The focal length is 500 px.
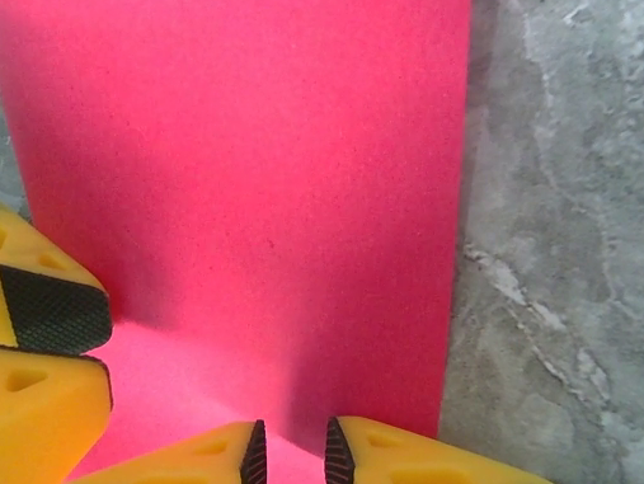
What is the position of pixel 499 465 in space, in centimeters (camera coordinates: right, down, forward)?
(2.5, 3.2, 7.1)

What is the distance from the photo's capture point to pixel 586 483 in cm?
7.6

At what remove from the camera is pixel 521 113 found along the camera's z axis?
71mm

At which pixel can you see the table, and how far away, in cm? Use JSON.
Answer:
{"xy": [572, 202], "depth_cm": 7.0}

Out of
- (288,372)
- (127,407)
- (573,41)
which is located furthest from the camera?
(127,407)

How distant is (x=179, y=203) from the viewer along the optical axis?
9.6cm

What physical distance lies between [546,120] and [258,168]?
4.5cm

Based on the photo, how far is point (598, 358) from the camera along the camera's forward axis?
72 millimetres

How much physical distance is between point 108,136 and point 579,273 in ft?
0.29

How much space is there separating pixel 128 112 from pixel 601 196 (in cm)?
8.3

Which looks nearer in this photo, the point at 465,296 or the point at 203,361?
the point at 465,296

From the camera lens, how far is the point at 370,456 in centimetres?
7.3

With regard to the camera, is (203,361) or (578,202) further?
(203,361)

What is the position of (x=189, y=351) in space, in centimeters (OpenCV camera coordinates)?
(-2.8, 2.3, 10.3)

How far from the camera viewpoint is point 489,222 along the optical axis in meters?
0.07

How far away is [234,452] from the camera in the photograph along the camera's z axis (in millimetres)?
74

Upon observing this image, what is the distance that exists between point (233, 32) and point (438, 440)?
7.8 centimetres

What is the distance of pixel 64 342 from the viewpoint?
0.10 metres
